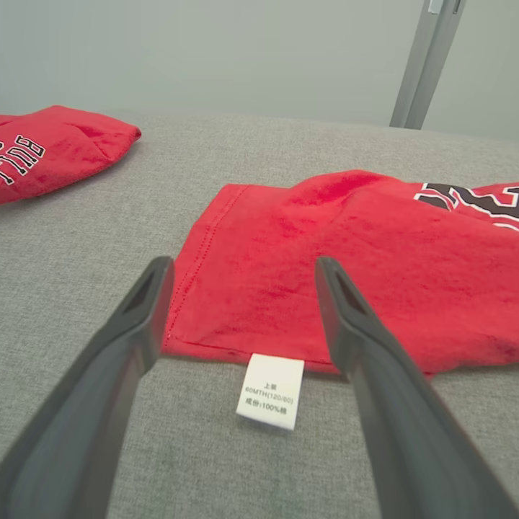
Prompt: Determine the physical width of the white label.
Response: 2.6 centimetres

